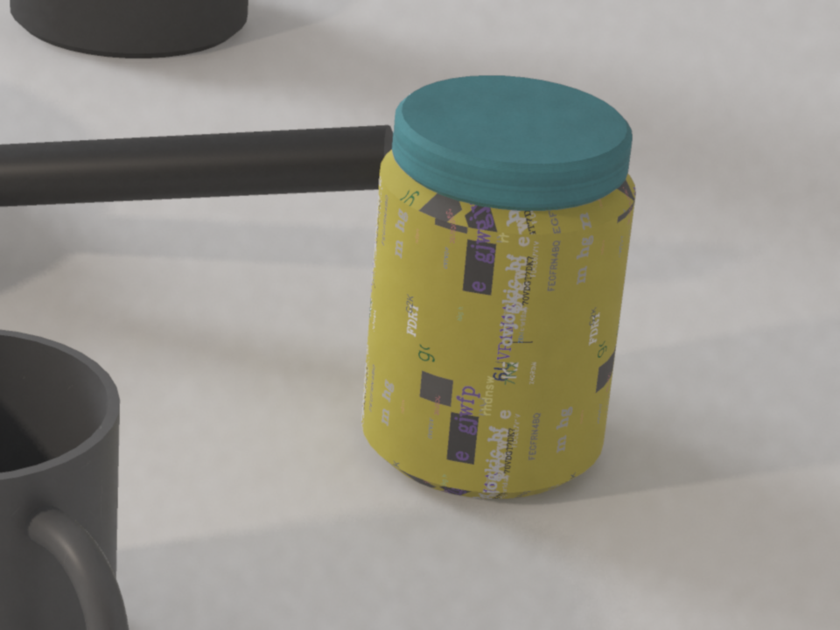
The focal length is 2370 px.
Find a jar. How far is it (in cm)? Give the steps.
Position in the image: (497, 284)
Opposite edges: (483, 498), (516, 76)
Size in pixels = √((516 − 483)² + (498 − 76)²) = 423 px
Real size ≈ 13.1 cm
Distance = focal length × real size / size in pixels = 2370 × 13.1 / 423 = 73.4 cm
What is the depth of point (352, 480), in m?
0.737
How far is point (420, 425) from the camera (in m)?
0.722
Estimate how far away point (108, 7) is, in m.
1.019
